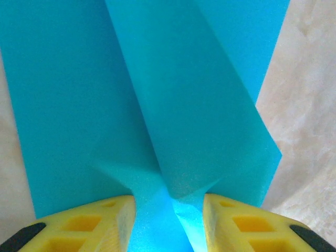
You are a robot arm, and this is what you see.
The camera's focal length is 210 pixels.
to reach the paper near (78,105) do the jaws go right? No
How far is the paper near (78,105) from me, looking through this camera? Estimated at 6.5cm.
